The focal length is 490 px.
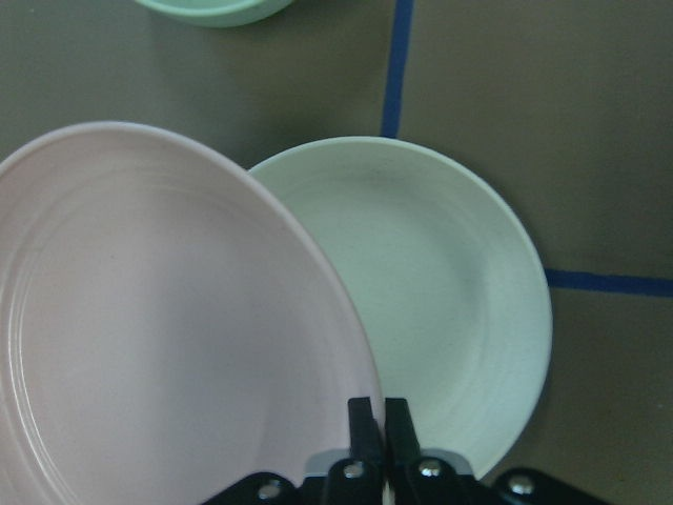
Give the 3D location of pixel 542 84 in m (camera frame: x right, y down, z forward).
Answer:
(0.112, -0.094, 0.270)

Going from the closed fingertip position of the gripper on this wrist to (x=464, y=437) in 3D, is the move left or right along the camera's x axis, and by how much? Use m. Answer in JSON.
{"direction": "right", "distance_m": 0.054}

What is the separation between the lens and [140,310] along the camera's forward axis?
199 millimetres

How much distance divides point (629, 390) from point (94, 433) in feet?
0.899

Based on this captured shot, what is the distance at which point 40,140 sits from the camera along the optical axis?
0.170 metres

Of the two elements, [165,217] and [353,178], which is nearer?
[165,217]

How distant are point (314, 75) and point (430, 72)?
2.57 inches

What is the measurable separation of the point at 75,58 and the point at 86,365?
0.187 m

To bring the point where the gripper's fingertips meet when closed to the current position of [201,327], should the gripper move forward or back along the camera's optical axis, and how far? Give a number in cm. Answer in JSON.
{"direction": "forward", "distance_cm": 3.2}

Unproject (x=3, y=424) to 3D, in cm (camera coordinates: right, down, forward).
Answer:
(-14.4, 7.3, 20.7)

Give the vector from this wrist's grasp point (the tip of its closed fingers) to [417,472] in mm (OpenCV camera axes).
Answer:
(6, -7, -48)

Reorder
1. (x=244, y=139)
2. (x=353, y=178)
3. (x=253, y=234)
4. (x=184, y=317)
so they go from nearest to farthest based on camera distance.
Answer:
(x=253, y=234)
(x=184, y=317)
(x=353, y=178)
(x=244, y=139)

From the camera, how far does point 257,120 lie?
0.280 meters

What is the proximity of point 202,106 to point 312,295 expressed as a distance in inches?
6.63

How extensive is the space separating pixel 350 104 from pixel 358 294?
10.7 centimetres

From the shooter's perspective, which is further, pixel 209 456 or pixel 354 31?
pixel 354 31

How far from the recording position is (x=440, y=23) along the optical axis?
0.273m

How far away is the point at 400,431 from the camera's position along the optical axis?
13.5 cm

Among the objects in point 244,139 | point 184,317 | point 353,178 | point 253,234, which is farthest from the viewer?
point 244,139

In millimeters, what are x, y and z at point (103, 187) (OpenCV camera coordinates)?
(-90, -26, 186)

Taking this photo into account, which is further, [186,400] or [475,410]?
[475,410]

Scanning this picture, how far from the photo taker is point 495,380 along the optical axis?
26.0cm

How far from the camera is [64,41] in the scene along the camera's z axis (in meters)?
0.286

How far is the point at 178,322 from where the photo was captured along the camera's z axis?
0.195 metres

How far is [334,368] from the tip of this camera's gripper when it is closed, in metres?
0.024

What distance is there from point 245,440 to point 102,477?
7.1 centimetres

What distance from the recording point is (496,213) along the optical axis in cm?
24.7
